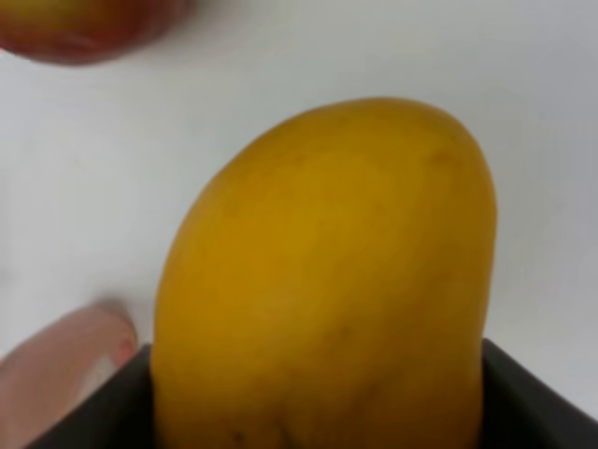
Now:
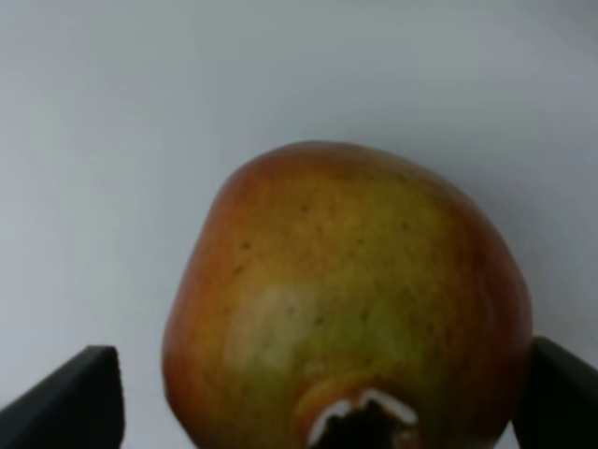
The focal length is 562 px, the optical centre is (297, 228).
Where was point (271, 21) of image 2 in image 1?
out of view
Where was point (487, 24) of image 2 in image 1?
out of view
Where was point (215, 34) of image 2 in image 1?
out of view
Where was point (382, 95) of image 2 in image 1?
out of view
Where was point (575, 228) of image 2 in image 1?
out of view
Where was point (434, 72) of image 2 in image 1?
out of view
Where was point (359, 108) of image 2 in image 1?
out of view
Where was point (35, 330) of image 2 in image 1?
out of view
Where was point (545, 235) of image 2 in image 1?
out of view
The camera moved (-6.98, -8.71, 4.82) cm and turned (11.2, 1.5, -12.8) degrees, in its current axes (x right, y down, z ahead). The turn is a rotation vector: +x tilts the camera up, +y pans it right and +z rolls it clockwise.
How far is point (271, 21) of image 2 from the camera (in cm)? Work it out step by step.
In image 1: out of view, so can't triangulate
Estimated depth ≈ 17.8 cm
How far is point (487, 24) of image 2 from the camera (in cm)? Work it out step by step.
In image 1: out of view, so can't triangulate
Estimated depth ≈ 17.1 cm
